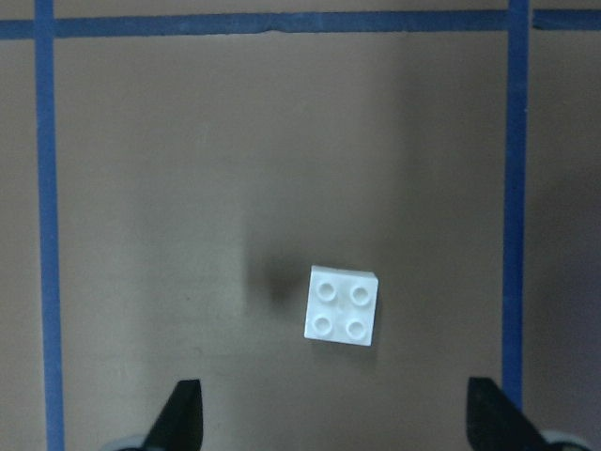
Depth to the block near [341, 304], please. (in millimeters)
203 millimeters.
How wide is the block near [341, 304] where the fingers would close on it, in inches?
1.2 inches.
